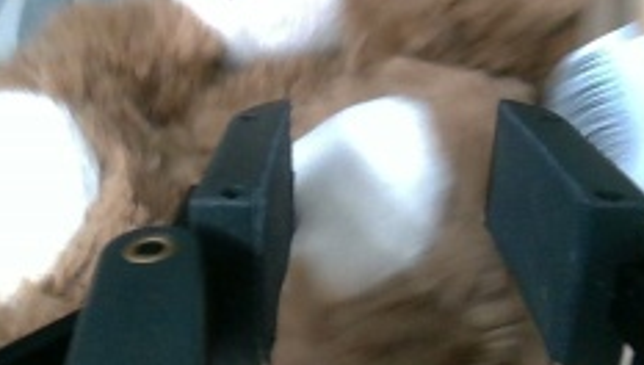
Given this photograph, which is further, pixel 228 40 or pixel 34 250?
pixel 228 40

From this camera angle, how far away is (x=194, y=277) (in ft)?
0.215

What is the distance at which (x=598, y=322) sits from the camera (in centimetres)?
7.4

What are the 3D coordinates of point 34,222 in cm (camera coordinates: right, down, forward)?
(-6.8, 0.9, 14.5)

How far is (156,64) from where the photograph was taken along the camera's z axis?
170 mm

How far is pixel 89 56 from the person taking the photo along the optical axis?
16.5 centimetres

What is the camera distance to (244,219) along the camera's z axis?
2.88 inches

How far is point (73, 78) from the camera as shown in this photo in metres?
0.160

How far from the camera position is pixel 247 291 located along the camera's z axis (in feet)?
0.248

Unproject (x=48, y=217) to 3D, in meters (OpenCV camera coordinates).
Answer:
(-0.065, 0.008, 0.146)

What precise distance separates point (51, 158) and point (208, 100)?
45 millimetres

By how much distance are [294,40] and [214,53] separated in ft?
0.080

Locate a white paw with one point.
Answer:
(366, 194)

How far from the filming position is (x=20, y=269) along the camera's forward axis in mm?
133

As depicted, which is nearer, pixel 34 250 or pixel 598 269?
pixel 598 269

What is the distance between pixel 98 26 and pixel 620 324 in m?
0.155

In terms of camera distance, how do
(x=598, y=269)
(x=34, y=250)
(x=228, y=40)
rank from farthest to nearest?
(x=228, y=40) → (x=34, y=250) → (x=598, y=269)

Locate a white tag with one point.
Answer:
(614, 89)
